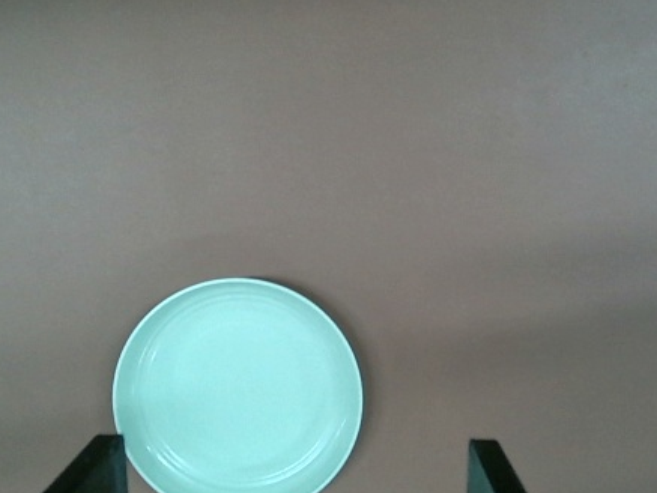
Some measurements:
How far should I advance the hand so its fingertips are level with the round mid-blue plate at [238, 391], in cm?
Close to 31.1 cm.
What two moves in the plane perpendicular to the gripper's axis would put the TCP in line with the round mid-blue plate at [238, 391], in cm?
You'd move 7.1 cm left and 10.3 cm down.
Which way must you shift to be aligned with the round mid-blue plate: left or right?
I'd say left.
